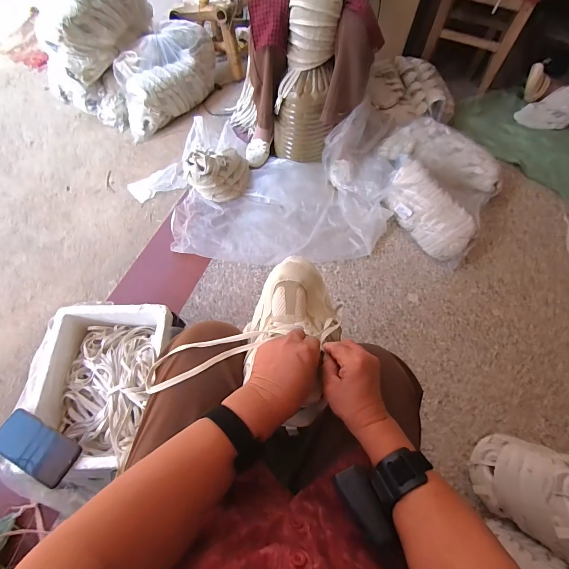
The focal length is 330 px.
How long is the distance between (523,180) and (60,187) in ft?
5.76

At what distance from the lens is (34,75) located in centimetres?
156.8

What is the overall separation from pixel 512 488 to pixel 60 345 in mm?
995

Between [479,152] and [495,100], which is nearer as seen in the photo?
[479,152]

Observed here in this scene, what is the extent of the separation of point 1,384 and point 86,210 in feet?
1.98

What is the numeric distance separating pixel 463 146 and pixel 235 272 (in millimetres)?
883

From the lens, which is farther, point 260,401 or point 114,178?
point 114,178

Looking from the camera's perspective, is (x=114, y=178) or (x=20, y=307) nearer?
(x=20, y=307)

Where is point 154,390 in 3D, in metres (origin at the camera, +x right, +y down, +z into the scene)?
(-0.175, 0.143, 0.441)

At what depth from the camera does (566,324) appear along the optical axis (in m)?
0.97

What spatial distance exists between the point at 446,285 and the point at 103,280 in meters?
1.07

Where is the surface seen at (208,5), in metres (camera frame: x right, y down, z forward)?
(-0.306, -1.117, 1.312)

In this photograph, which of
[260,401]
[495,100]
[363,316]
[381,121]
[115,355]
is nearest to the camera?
[260,401]

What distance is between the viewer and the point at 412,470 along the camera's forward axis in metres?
0.33

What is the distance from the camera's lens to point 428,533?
0.953 feet

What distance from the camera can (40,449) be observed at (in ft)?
2.20

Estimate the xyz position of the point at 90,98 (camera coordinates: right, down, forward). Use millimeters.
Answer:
(-768, -738, 1299)

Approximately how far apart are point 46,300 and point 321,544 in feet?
3.41

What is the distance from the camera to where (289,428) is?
0.46 meters

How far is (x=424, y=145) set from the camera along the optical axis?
1168mm

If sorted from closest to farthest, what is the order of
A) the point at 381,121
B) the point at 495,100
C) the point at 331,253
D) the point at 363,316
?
the point at 363,316
the point at 331,253
the point at 381,121
the point at 495,100

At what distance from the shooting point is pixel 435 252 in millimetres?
1047

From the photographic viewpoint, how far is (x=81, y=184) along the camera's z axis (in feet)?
4.03
